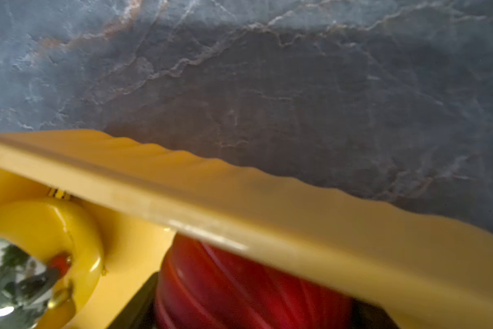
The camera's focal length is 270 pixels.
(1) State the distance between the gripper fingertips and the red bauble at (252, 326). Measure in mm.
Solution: 34 mm
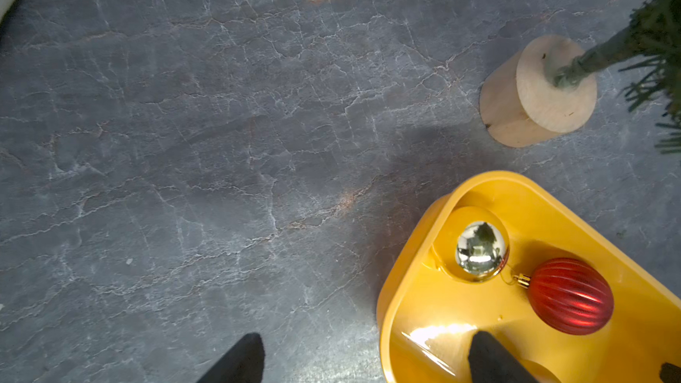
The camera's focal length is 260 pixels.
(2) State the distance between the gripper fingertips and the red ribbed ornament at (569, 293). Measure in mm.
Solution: 183 mm
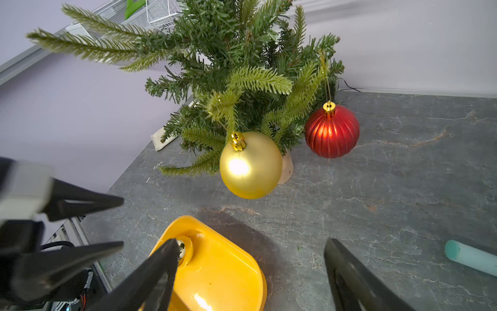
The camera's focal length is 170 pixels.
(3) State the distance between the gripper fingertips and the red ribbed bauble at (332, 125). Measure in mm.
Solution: 138 mm
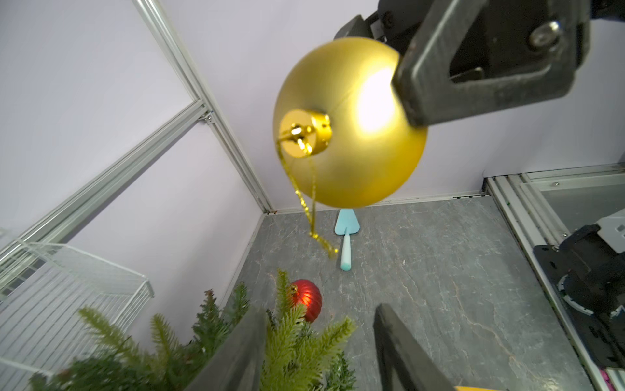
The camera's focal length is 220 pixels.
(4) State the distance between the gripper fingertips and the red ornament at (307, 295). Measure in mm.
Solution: 220 mm
